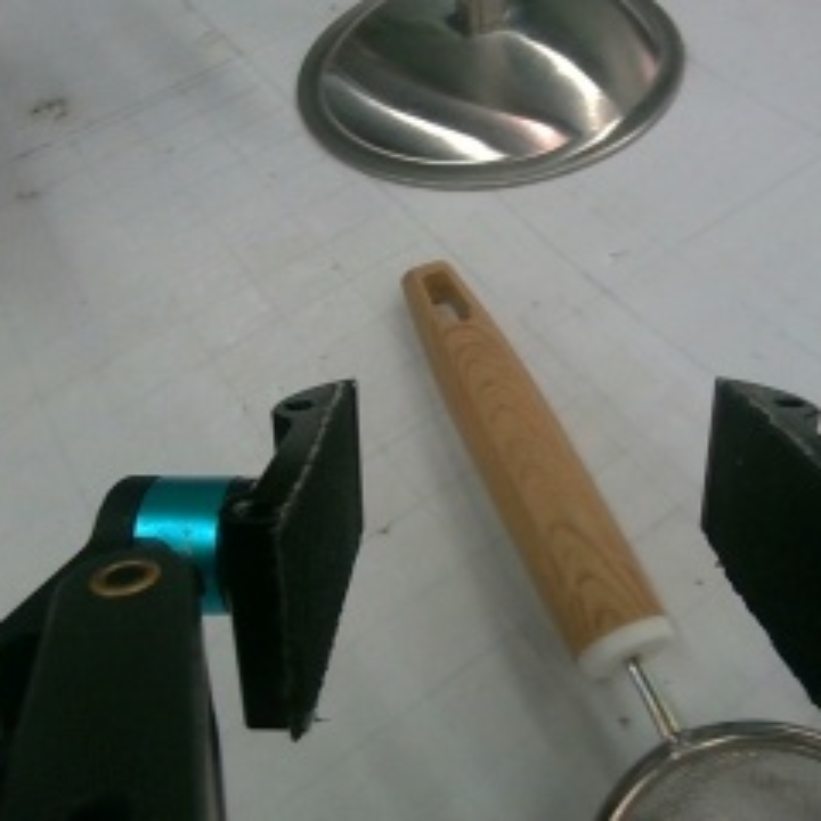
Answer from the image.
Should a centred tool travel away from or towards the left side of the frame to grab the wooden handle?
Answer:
Away from
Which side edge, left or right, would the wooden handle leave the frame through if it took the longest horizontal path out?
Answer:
Left
